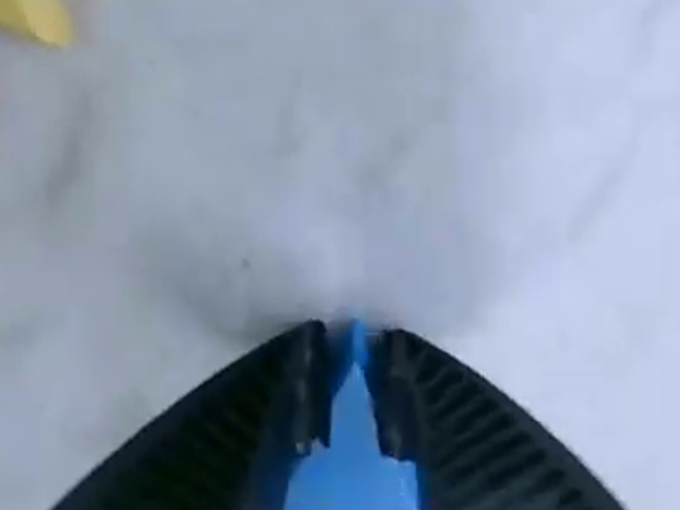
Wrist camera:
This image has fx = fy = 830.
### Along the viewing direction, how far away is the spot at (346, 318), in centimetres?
around 11.8cm

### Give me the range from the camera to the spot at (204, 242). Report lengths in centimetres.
around 11.5cm

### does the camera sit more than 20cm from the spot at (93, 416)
no

